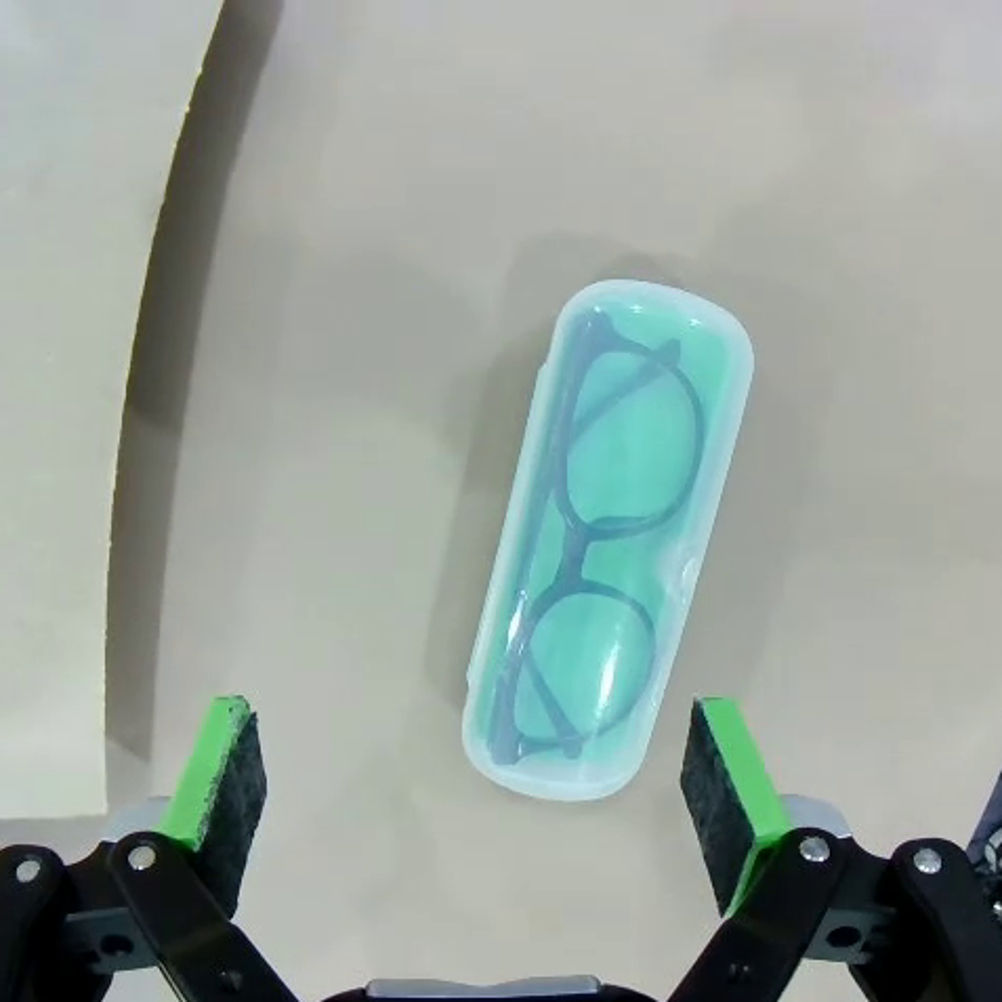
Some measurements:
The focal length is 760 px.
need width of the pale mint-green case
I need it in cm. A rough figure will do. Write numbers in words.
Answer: six centimetres
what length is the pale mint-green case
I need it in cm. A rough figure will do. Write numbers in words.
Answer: seventeen centimetres
